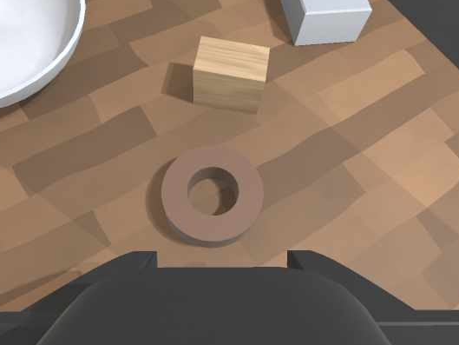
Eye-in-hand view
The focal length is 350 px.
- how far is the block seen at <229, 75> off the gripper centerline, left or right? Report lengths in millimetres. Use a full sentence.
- With respect to the gripper tips, the lateral displacement of the block seen at <229, 75> is 3 mm to the right.
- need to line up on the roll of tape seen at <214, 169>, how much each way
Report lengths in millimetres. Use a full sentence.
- The planar move that aligns the end effector with the roll of tape seen at <214, 169> is 6 mm to the left and 23 mm up.
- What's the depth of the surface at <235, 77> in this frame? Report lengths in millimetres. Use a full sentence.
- Seen from the camera, the surface at <235, 77> lies at a depth of 226 mm.
